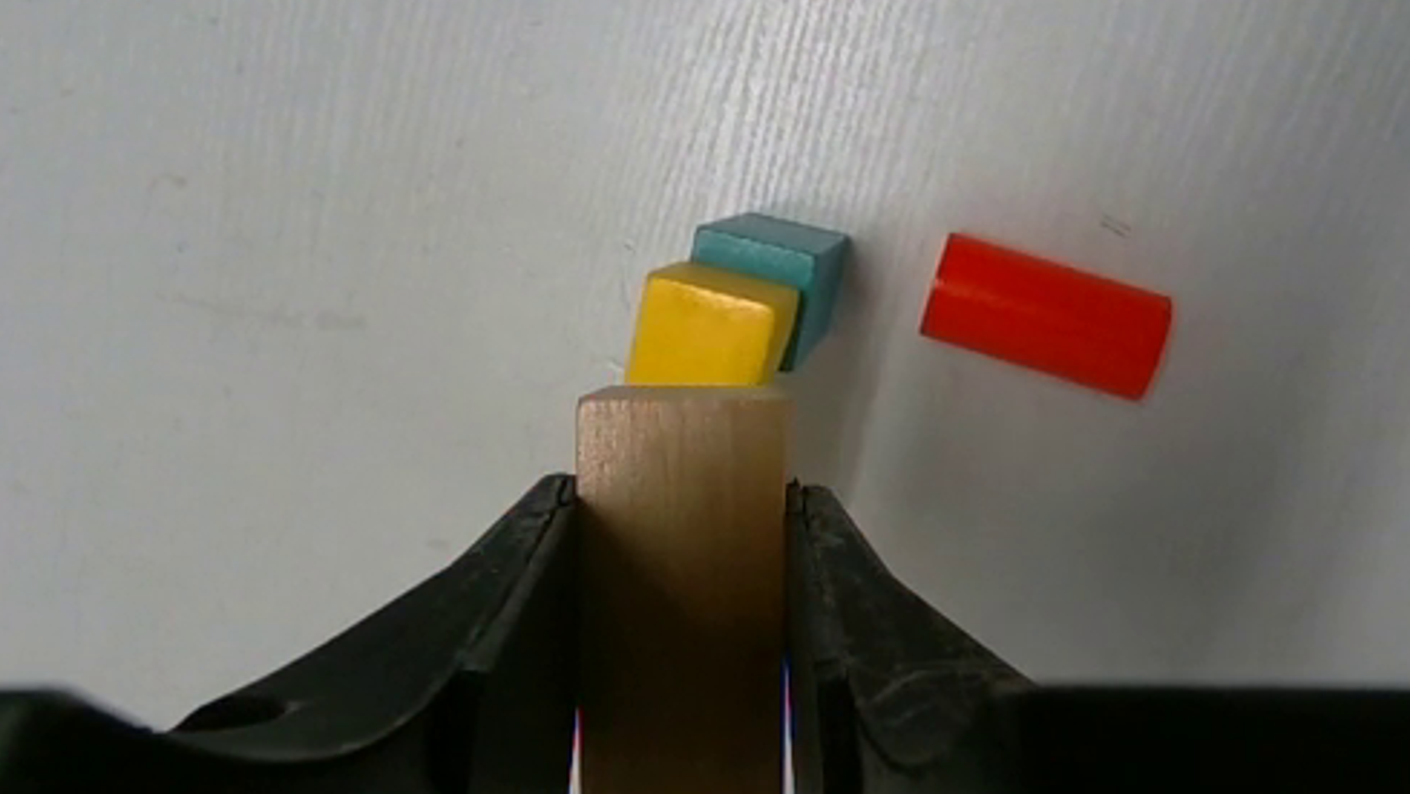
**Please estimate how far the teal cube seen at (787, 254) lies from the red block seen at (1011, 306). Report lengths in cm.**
5 cm

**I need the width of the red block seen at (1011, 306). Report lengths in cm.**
2 cm

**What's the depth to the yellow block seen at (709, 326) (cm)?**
20 cm

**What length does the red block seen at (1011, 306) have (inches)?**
2 in

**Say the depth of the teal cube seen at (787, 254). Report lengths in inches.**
9 in

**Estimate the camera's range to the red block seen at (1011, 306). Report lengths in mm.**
242 mm

